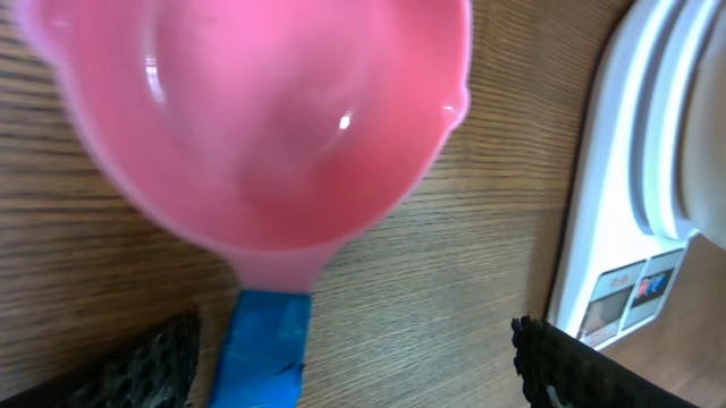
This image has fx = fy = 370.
Horizontally, the blue handle is offset from the gripper to the left.
